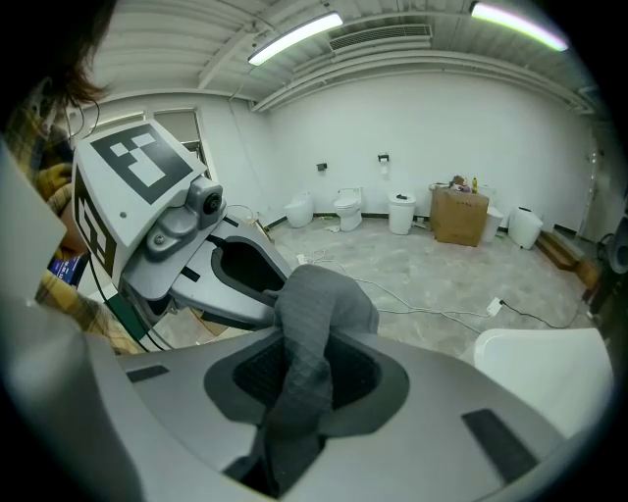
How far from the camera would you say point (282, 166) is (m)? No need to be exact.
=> about 2.9 m
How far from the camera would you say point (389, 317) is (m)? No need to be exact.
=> about 0.9 m
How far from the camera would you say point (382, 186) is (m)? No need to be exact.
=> about 2.2 m
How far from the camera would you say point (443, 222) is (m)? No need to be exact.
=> about 1.4 m
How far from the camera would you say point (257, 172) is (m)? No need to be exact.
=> about 2.6 m
